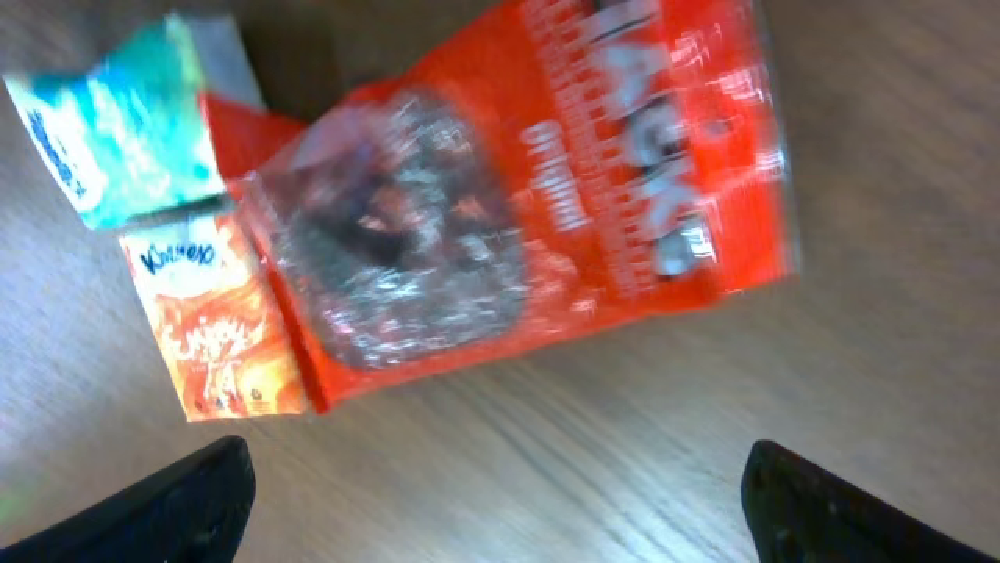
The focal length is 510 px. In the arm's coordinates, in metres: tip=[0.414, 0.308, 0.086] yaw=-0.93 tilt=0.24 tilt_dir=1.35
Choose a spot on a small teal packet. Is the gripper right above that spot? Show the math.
Small teal packet: at (113, 119)
Spot straight below the gripper: (526, 351)
Offset right in the image: about -0.130 m
Offset up in the image: about 0.067 m
Image right, in the arm's axes = (cos(yaw), sin(yaw)) = (cos(-0.93), sin(-0.93)) = (0.598, -0.802)
Image up, in the arm's axes = (-sin(yaw), cos(yaw)) = (0.802, 0.598)
Move = offset right * image right + offset up * image up = -0.130 * (0.598, -0.802) + 0.067 * (0.802, 0.598) = (-0.024, 0.144) m
Target = tip + move = (0.414, 0.308) + (-0.024, 0.144) = (0.390, 0.452) m
Length of the move = sqrt((-0.024)^2 + 0.144^2) = 0.146 m
Lined up (within 0.02 m)? 0.146 >= 0.02, so no
